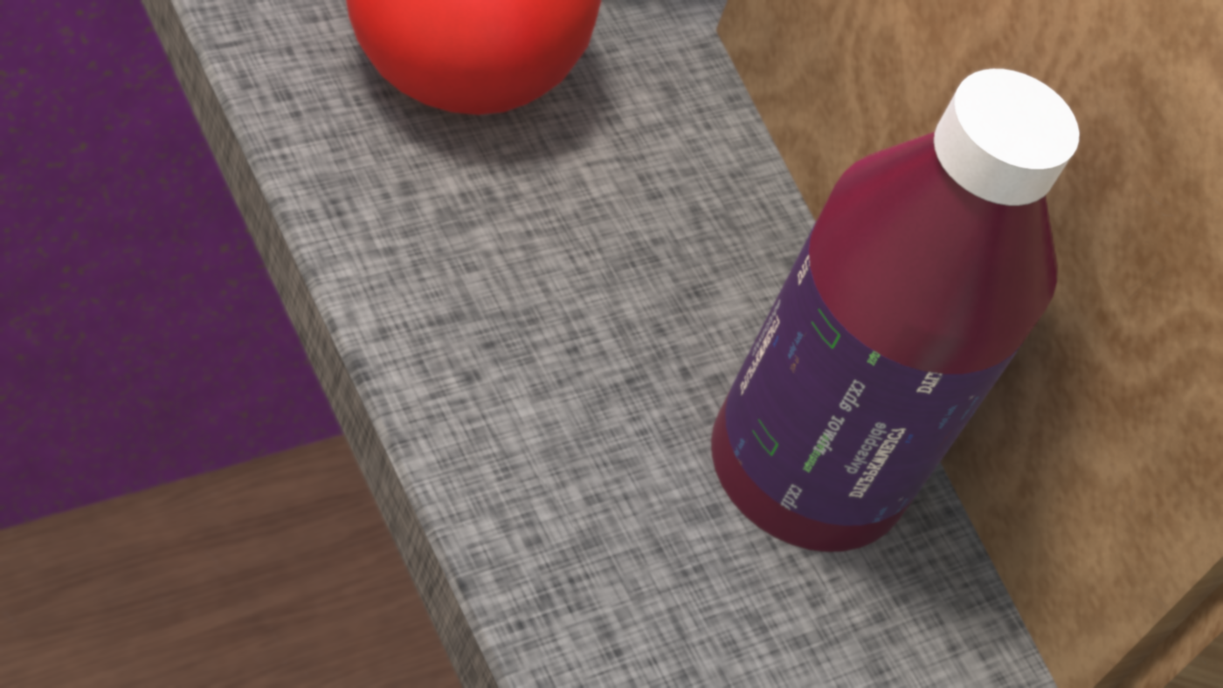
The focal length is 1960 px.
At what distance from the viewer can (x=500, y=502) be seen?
0.53m

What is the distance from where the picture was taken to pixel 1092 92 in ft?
1.58

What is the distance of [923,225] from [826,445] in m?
0.08

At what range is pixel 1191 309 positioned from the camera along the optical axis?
462 millimetres

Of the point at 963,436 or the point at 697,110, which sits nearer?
the point at 963,436

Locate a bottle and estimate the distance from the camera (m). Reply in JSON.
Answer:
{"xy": [897, 318], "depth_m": 0.464}

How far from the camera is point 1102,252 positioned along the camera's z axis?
0.49 meters

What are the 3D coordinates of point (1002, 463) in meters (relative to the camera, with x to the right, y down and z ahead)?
(0.109, 0.033, 0.545)

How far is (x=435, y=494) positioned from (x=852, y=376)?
11.9cm

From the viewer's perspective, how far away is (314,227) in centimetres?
56.9

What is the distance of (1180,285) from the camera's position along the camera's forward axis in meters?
0.46

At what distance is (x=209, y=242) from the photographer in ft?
4.36

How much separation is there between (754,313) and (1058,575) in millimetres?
122

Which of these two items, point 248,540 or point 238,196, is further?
point 248,540

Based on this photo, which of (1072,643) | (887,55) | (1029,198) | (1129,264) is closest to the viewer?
(1029,198)

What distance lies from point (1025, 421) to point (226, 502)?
112.4cm

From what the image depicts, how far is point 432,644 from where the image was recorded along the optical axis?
1539mm

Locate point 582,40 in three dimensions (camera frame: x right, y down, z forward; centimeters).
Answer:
(-0.9, -9.0, 58.1)
